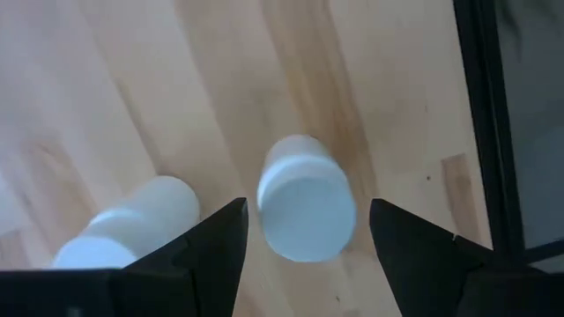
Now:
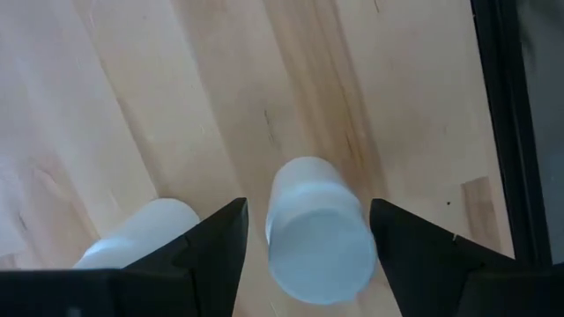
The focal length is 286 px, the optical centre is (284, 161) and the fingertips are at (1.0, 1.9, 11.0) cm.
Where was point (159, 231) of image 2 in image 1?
[158, 203]
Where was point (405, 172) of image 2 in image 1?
[389, 148]
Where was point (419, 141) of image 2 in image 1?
[402, 120]
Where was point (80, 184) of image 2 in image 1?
[81, 163]
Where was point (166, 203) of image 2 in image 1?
[164, 181]
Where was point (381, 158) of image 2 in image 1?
[366, 136]
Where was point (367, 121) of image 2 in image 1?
[354, 102]
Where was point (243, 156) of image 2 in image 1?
[236, 136]
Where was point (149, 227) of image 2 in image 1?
[149, 200]
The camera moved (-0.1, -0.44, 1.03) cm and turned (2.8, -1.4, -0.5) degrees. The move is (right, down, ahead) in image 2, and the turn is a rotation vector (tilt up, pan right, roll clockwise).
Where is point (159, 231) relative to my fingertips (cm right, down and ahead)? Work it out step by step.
Same point in image 1: (158, 203)
Lens distortion: small
Corrected for the turn = (158, 203) rotated by (-2.8, 1.4, 0.5) degrees = (165, 216)
Disparity in y = 216 - 231 = -15 px
Pixels from centre = 216 - 161 = 55 px
Depth = (focal length × move down - pixels from centre × move ahead) / disparity = (286 × (-0.44) - 55 × 1.03) / (-15) = (-125.84 - 56.65) / (-15) = -182.49 / (-15) = 12.2 cm
Right of the camera = (x - centre x) × depth / focal length = (159 - 284) × 12.2 / 286 = -5.3 cm
Down from the camera = (y - centre y) × depth / focal length = (231 - 161) × 12.2 / 286 = 3.0 cm
From the fingertips = (right, down, depth) - fingertips = (-5.3, 3.0, 12.2) - (1.0, 1.9, 11.0) = (-6.3, 1.1, 1.2) cm
Would closing now pinch that exact spot? no
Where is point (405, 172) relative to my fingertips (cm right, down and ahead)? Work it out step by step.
Same point in image 1: (389, 148)
Lens distortion: small
Corrected for the turn = (389, 148) rotated by (-2.8, 1.4, 0.5) degrees = (397, 163)
Disparity in y = 163 - 172 = -9 px, too small to triangulate
Estimated depth ≈ 17.0 cm
Right of the camera = (x - centre x) × depth / focal length = (405 - 284) × 17.0 / 286 = 7.2 cm
Down from the camera = (y - centre y) × depth / focal length = (172 - 161) × 17.0 / 286 = 0.7 cm
From the fingertips = (right, down, depth) - fingertips = (7.2, 0.7, 17.0) - (1.0, 1.9, 11.0) = (6.2, -1.2, 6.0) cm
Would closing now pinch that exact spot? no
